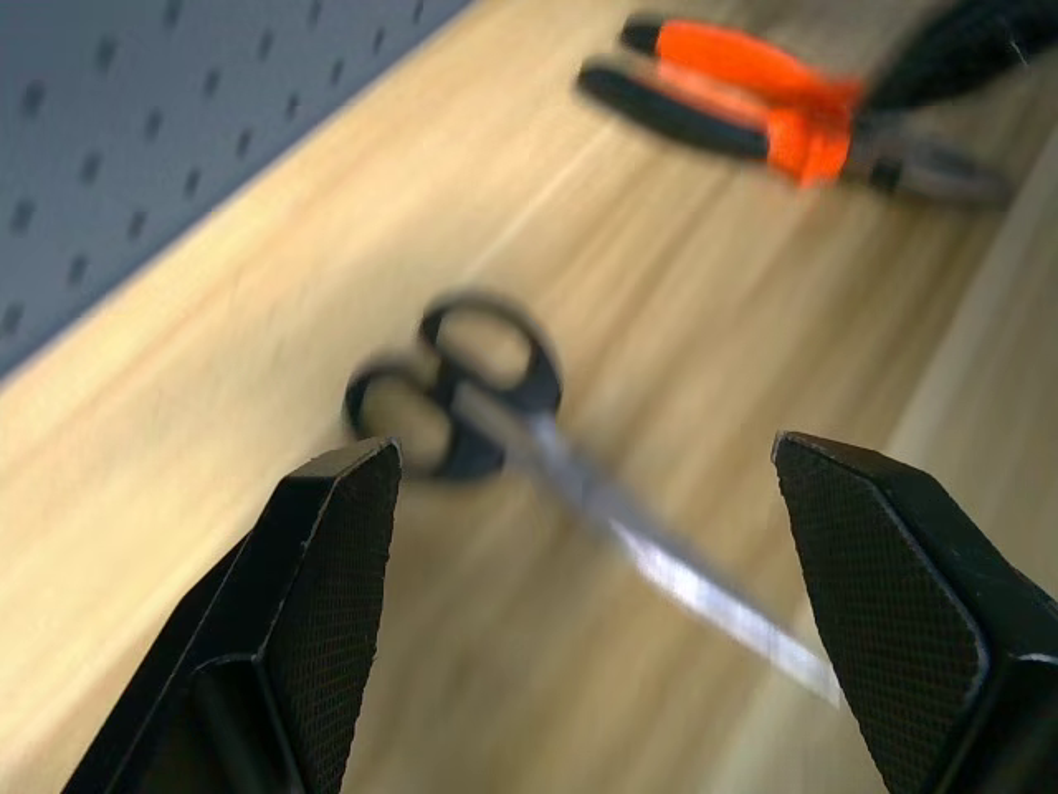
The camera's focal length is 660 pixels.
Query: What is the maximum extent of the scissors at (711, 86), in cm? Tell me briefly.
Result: Roughly 15.1 centimeters at its longest.
